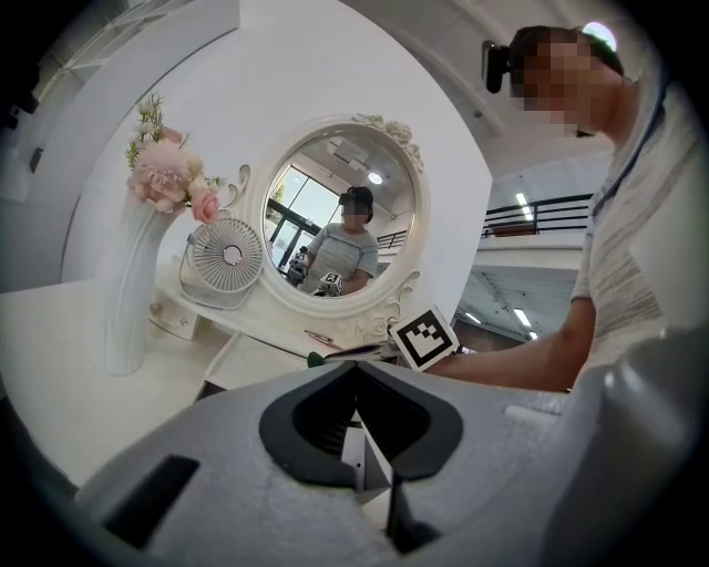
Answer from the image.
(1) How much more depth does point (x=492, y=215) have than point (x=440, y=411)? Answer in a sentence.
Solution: The depth gap between point (x=440, y=411) and the farther point (x=492, y=215) is 277.3 cm.
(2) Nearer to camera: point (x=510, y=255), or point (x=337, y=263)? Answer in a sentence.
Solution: Point (x=510, y=255) and point (x=337, y=263) differ in depth, and the closer of them is point (x=337, y=263).
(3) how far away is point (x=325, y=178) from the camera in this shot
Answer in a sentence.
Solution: The z-distance from the camera to point (x=325, y=178) is 47.7 cm.
